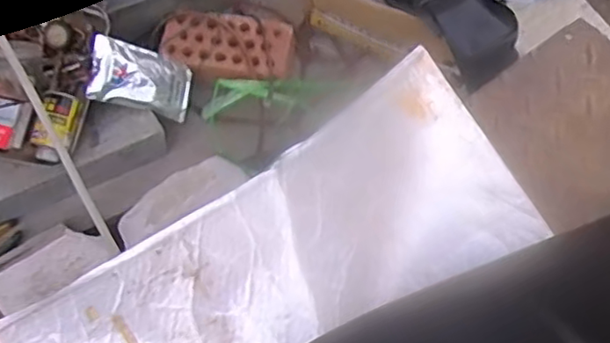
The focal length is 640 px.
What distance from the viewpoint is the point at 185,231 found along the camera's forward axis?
0.685m

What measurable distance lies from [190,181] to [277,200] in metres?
0.466

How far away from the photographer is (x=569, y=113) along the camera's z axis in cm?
67.4

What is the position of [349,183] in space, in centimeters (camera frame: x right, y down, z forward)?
(4.5, 1.2, 65.1)

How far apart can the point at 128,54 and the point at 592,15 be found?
94.9 cm

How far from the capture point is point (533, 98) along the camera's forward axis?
69.0 cm

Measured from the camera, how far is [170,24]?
1165mm

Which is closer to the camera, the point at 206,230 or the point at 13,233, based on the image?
the point at 206,230

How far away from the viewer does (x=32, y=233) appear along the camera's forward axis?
1.111 meters

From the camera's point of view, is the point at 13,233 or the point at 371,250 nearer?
the point at 371,250

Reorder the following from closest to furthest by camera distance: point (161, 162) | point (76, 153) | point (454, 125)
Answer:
point (454, 125), point (76, 153), point (161, 162)

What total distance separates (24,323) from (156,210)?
1.506 ft

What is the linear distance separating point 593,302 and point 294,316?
0.444m

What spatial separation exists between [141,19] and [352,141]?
0.633 metres

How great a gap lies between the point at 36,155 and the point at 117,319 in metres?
0.490

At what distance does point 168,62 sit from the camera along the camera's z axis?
113.0 cm

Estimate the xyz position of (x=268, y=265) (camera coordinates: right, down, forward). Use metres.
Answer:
(-0.037, 0.096, 0.656)

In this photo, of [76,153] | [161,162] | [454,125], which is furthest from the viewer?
[161,162]

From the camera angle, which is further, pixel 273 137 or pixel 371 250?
pixel 273 137

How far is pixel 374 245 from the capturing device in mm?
623

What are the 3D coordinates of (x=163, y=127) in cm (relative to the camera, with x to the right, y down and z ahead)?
(-24.6, -7.6, 112.2)

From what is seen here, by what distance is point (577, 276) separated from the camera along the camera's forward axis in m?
0.232

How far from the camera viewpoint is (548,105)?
2.243ft
